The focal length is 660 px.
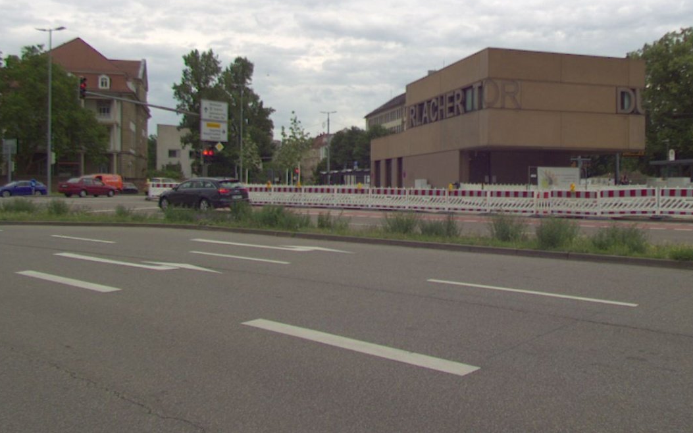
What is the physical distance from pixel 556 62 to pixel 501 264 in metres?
23.8

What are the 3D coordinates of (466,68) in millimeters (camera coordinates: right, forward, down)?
(6258, 33303, -7442)

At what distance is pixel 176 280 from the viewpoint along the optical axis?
1002cm

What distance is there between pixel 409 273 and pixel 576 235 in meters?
4.27

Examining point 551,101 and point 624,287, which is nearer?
point 624,287

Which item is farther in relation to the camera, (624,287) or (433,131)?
(433,131)

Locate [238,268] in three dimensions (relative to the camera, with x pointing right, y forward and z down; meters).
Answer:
(-1.72, 10.99, 0.82)

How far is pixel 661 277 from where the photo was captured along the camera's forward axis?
8888 mm

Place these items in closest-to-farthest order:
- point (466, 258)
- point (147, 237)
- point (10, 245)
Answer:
1. point (466, 258)
2. point (10, 245)
3. point (147, 237)

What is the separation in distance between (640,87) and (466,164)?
9.86m

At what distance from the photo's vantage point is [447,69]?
35.8 metres

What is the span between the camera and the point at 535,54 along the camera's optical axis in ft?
103

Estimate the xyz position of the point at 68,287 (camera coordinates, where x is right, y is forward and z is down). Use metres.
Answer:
(-3.84, 9.67, 0.94)

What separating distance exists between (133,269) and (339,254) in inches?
142

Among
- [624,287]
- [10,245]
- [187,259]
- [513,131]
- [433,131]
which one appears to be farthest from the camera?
[433,131]

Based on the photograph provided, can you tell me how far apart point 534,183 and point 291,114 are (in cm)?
1697

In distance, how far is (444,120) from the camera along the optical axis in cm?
3651

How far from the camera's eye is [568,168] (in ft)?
119

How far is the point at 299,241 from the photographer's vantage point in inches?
602

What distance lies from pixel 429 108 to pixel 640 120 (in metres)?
12.2

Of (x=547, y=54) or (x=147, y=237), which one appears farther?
(x=547, y=54)

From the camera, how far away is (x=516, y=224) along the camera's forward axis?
14026mm

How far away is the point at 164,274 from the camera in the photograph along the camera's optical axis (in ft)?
35.1
